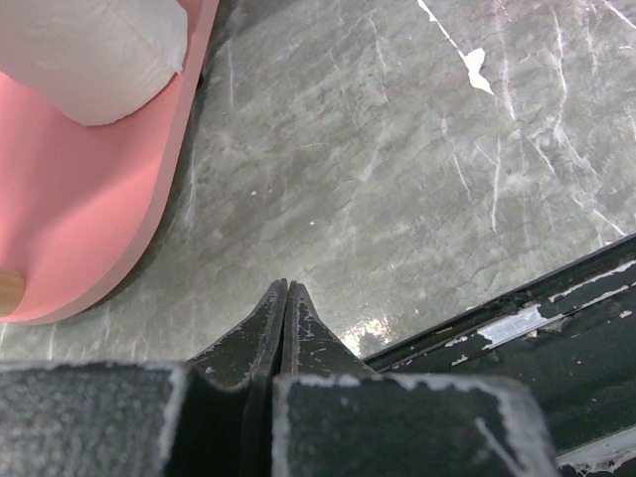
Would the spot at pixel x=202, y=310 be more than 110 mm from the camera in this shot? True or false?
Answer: true
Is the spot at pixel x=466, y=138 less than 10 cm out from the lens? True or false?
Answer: false
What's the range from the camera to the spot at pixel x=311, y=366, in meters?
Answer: 0.078 m
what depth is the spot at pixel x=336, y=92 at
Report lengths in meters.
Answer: 0.275 m
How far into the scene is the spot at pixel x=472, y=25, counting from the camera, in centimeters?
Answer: 26.3 cm
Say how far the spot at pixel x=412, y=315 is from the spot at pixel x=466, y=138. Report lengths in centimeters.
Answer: 10.4 cm
